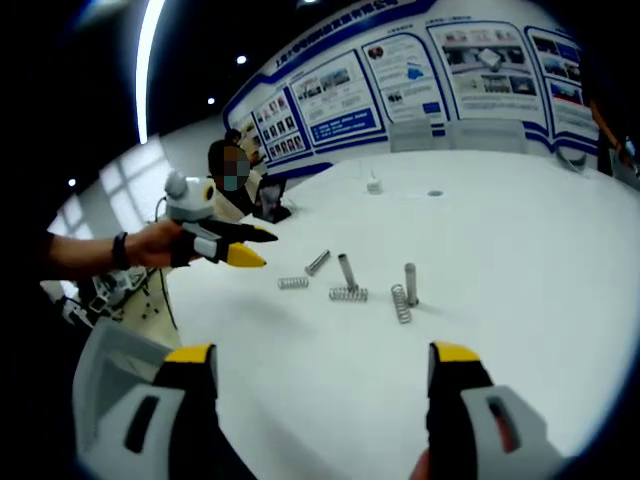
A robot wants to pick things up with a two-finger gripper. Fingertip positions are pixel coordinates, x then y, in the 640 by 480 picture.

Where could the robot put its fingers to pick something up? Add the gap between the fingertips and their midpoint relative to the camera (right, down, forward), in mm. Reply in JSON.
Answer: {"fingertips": [[307, 263], [328, 265]], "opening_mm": 45, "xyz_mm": [-9, 29, 360]}

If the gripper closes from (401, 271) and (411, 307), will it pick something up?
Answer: Yes

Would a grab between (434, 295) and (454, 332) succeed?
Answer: No

